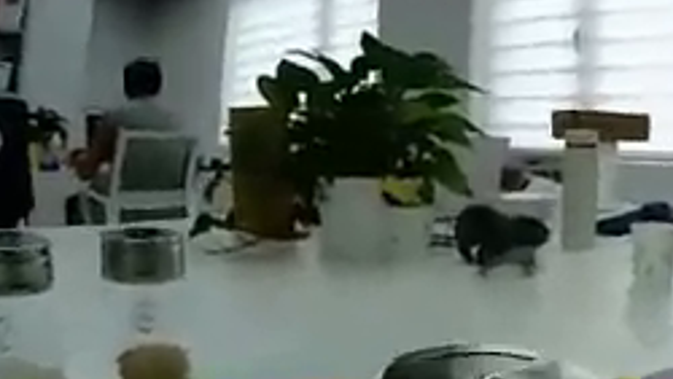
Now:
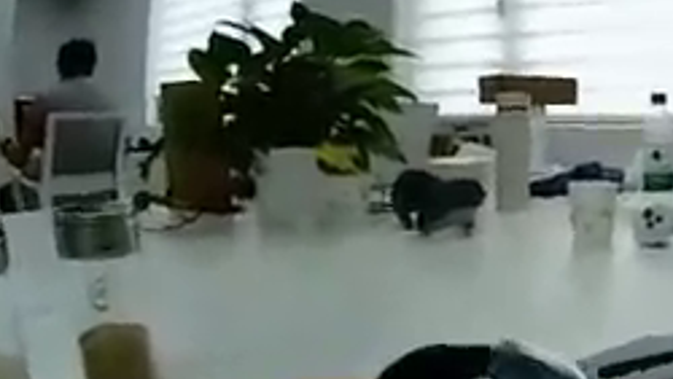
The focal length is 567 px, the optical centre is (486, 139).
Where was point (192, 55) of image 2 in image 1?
[261, 81]
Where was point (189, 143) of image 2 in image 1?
[255, 168]
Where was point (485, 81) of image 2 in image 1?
[558, 116]
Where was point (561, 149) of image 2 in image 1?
[631, 186]
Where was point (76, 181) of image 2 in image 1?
[145, 197]
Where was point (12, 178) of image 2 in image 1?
[79, 190]
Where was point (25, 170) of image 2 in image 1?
[93, 183]
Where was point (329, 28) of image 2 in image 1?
[397, 60]
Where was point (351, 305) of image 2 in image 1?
[400, 339]
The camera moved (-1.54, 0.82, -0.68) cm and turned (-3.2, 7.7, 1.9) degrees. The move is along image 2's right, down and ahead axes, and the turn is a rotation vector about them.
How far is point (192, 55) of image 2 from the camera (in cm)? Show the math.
In image 1: (261, 81)
Lens distortion: too large to triangulate
Depth by eye ≈ 87.4 cm
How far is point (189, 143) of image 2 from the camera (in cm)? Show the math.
In image 1: (255, 168)
Lens distortion: too large to triangulate
Depth by eye ≈ 91.3 cm
